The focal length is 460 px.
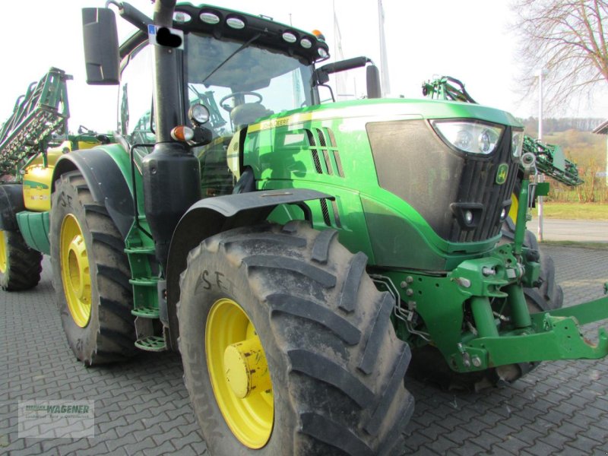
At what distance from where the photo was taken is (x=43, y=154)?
5566 mm

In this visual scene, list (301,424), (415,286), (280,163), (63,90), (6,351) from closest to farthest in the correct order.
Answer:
1. (301,424)
2. (415,286)
3. (280,163)
4. (6,351)
5. (63,90)

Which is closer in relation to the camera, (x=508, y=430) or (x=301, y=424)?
(x=301, y=424)

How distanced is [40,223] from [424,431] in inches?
175

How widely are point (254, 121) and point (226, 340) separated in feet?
4.82

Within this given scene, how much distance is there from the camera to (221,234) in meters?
2.12

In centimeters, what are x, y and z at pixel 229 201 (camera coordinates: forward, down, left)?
(206, -12, 34)

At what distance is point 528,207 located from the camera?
2.54m

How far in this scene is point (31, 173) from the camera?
18.5 ft

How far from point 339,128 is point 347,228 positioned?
537mm

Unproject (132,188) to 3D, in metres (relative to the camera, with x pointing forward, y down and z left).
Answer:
(3.28, -0.29, 1.23)

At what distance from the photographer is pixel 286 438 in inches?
65.9

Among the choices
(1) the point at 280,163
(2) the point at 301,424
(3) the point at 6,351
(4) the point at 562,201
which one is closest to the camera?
(2) the point at 301,424

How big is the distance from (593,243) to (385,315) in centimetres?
929

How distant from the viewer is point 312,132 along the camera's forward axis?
254cm

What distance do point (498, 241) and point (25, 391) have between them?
3356 mm

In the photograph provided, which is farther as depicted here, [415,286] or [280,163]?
[280,163]

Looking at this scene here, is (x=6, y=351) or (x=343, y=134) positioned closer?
(x=343, y=134)

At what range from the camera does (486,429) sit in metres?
2.59

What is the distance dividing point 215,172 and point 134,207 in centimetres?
66

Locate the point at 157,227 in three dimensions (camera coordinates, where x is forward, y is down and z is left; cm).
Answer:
(269, 0, 86)

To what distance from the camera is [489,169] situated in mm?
2223

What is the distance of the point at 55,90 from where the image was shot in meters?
6.49
